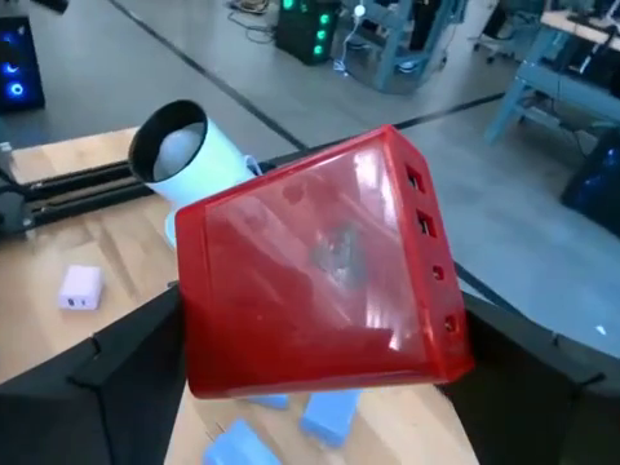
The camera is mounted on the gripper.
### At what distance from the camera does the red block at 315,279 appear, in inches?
3.1 inches or so.

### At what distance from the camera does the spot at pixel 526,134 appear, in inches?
129.8 inches or so.

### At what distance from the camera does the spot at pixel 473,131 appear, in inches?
124.6 inches or so.

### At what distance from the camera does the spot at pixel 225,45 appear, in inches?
136.2 inches or so.

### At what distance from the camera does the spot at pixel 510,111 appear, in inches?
117.7 inches or so.

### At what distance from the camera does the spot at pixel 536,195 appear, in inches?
104.6 inches or so.

